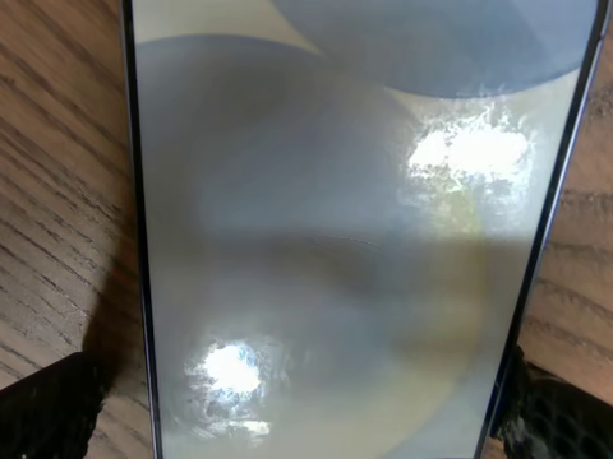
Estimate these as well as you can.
Looking at this photo, what's the depth of point 502,376? (in mm) Digits only. 94
Looking at this photo, what's the depth of the phone @ 353,217? (in mm) Digits only. 81
Looking at this photo, what's the depth of point 414,120? (in mm) Digits only. 75
Looking at this photo, what's the depth of point 153,378? (in mm) Digits only. 94
Looking at this photo, what's the depth of point 377,38? (in mm) Digits only. 70
Looking at this photo, what's the depth of point 551,427? (in mm) Digits only. 78
